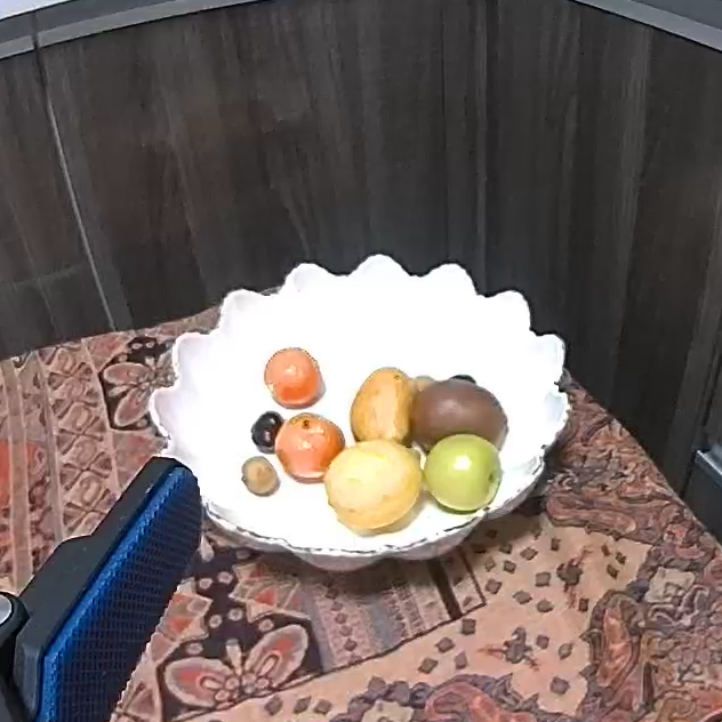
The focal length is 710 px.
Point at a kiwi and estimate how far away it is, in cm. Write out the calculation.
Location: (458, 411)
Opposite edges: (412, 413), (504, 412)
Apparent size = sqrt((504 - 412)**2 + (413 - 412)**2) = 92 px
Physical size ~ 6.1 cm
Depth = focal length * physical size / apparent size = 710 * 6.1 / 92 = 47.1 cm
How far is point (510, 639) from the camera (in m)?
0.365
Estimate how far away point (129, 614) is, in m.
0.081
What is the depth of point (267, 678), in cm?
34.0
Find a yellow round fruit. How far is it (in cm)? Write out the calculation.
Location: (371, 486)
Opposite edges: (327, 496), (422, 477)
Apparent size = sqrt((422 - 327)**2 + (496 - 477)**2) = 97 px
Physical size ~ 5.9 cm
Depth = focal length * physical size / apparent size = 710 * 5.9 / 97 = 43.2 cm
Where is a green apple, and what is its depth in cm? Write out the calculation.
Location: (462, 473)
Opposite edges: (424, 473), (499, 473)
Apparent size = 499 - 424 = 75 px
Physical size ~ 4.7 cm
Depth = focal length * physical size / apparent size = 710 * 4.7 / 75 = 44.5 cm
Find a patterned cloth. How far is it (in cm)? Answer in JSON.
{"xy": [456, 708], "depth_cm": 32.7}
